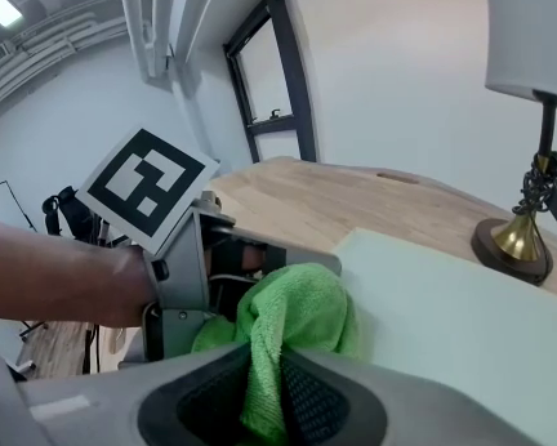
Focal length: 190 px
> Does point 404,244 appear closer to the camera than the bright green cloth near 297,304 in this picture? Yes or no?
No.
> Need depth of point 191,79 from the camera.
192.5 cm.
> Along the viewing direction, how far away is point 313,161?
130.9 cm.
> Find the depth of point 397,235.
27.7 cm.
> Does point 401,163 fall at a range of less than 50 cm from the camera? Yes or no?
No.
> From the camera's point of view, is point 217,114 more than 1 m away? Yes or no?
Yes.
